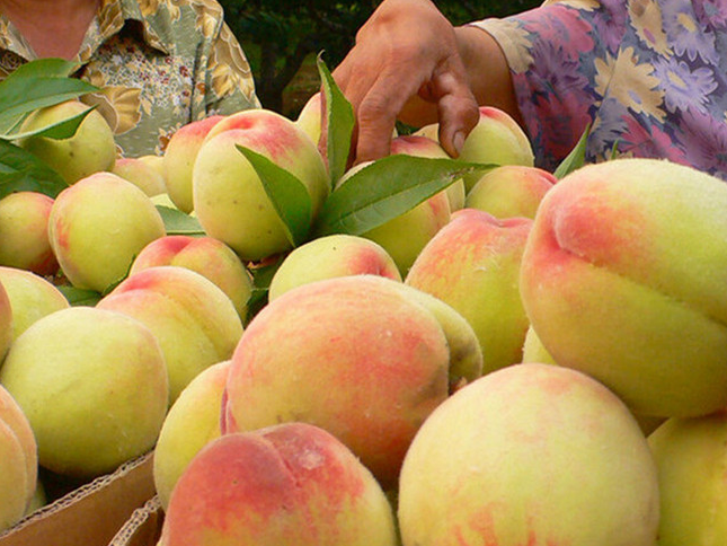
(1) For a two-finger grasp, how wide is the green leaf at column 387, row 191?
Solution: My estimate is 1.2 inches.
